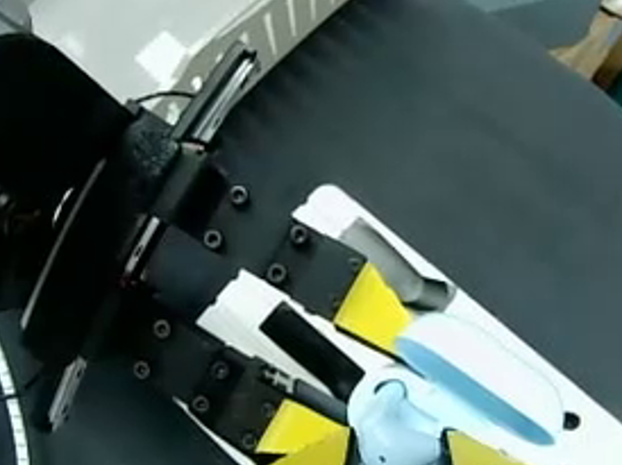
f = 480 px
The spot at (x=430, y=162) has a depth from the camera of 29 centimeters.
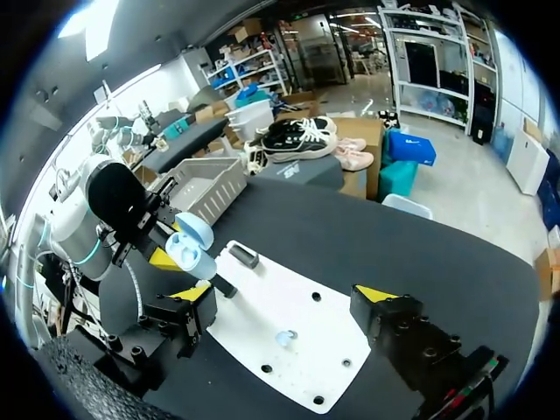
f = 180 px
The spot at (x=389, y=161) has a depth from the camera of 103 centimeters.
